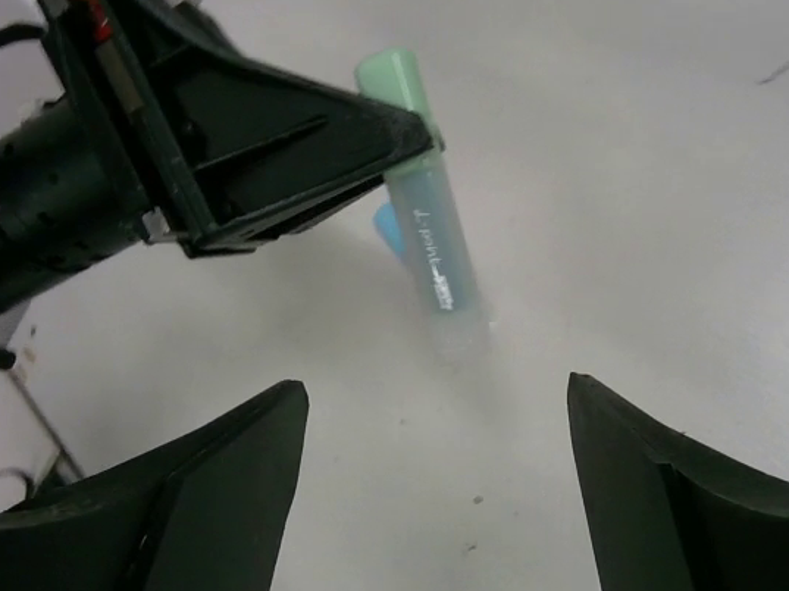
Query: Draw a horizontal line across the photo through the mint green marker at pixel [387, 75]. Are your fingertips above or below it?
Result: below
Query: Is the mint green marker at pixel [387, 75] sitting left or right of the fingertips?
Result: left
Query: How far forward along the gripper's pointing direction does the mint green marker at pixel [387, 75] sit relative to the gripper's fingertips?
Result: 0.123 metres
